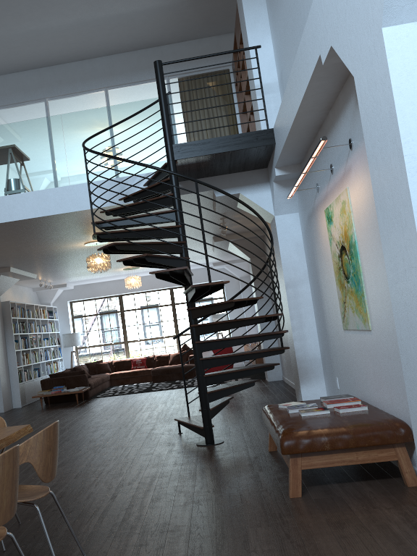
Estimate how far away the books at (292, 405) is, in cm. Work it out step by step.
Endpoints: (278, 405), (305, 403)
Real size ≈ 24.9 cm
Size in pixels = sqrt((305 - 278)^2 + (405 - 403)^2) = 27 px
Focal length ≈ 640 px
Depth = focal length * real size / size in pixels = 640 * 24.9 / 27 = 590.2 cm
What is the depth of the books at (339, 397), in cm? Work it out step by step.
Endpoints: (320, 400), (354, 396)
Real size ≈ 30.6 cm
Size in pixels = sqrt((354 - 320)^2 + (400 - 396)^2) = 34 px
Depth = focal length * real size / size in pixels = 640 * 30.6 / 34 = 576.0 cm
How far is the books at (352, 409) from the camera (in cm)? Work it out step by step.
Endpoints: (334, 410), (368, 408)
Real size ≈ 27.1 cm
Size in pixels = sqrt((368 - 334)^2 + (410 - 408)^2) = 34 px
Depth = focal length * real size / size in pixels = 640 * 27.1 / 34 = 510.1 cm
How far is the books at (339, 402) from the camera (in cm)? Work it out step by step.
Endpoints: (322, 404), (360, 400)
Real size ≈ 32.9 cm
Size in pixels = sqrt((360 - 322)^2 + (404 - 400)^2) = 38 px
Depth = focal length * real size / size in pixels = 640 * 32.9 / 38 = 554.1 cm
